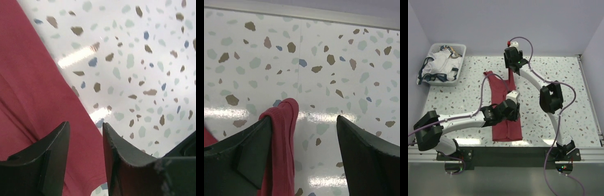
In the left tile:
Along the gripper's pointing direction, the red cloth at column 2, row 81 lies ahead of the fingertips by 3.2 in.
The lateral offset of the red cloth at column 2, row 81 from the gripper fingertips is 4.6 in left.
